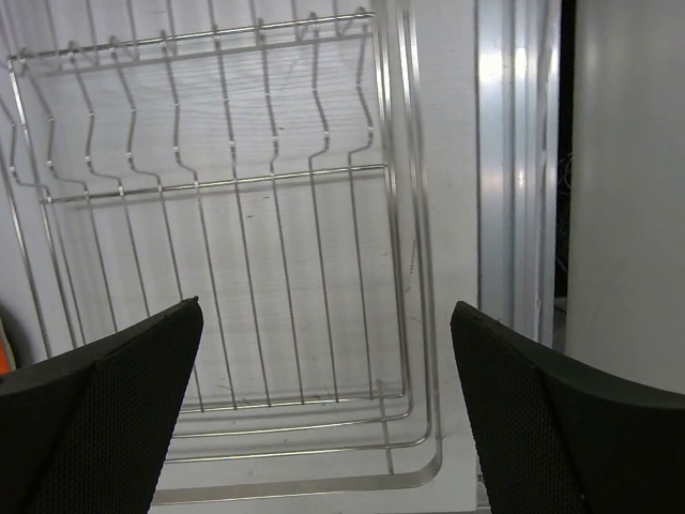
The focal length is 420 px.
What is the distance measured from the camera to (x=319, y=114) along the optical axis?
0.337 meters

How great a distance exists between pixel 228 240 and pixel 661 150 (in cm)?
32.7

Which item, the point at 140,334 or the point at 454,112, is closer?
the point at 140,334

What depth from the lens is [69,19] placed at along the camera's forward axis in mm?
328

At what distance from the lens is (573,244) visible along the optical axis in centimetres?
37.6

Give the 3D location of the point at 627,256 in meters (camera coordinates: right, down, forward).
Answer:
(0.214, -0.005, 0.312)

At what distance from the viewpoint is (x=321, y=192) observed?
35.0cm

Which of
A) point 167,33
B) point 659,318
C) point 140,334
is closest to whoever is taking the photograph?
point 140,334

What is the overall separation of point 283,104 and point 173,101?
90 millimetres

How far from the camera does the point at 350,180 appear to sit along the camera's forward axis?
348 mm

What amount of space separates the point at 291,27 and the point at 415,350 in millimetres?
287

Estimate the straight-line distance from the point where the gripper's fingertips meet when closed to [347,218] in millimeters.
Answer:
212

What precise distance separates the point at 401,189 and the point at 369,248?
5.7 cm

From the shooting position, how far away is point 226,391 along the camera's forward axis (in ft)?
1.280

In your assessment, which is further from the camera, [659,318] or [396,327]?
[396,327]

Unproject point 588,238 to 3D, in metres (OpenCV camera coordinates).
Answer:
(0.211, -0.022, 0.359)

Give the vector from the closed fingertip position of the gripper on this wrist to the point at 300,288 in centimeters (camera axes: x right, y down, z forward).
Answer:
(-3.1, 0.5, 21.8)

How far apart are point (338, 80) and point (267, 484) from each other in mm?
377

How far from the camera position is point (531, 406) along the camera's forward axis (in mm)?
87

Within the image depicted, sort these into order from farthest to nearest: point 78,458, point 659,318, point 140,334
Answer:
point 659,318
point 140,334
point 78,458

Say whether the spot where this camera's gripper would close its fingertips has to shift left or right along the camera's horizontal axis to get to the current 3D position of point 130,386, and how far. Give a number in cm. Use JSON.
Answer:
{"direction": "left", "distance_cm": 4.5}

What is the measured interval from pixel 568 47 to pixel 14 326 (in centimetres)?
56.0

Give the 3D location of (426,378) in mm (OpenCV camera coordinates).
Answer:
(76, 104, 379)

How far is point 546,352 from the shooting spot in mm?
97

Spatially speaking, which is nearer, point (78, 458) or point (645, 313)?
point (78, 458)

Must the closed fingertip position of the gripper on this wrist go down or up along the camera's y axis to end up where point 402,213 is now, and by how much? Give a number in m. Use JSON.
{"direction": "up", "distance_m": 0.058}

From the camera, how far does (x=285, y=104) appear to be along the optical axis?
1.104 feet
